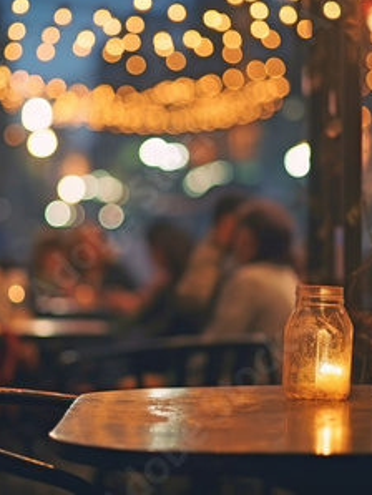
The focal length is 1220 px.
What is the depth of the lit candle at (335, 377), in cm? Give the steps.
Edge pixels: (315, 380), (350, 380)
Real size: about 8.4 cm
Size in the image = 350 - 315 = 35 px
Depth = focal length * real size / size in the image = 1220 * 8.4 / 35 = 292.8 cm
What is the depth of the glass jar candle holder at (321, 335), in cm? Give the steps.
Edge pixels: (320, 285), (315, 400)
Real size: about 27.7 cm
Size in the image = sqrt((320 - 315)^2 + (400 - 285)^2) = 115 px
Depth = focal length * real size / size in the image = 1220 * 27.7 / 115 = 293.9 cm
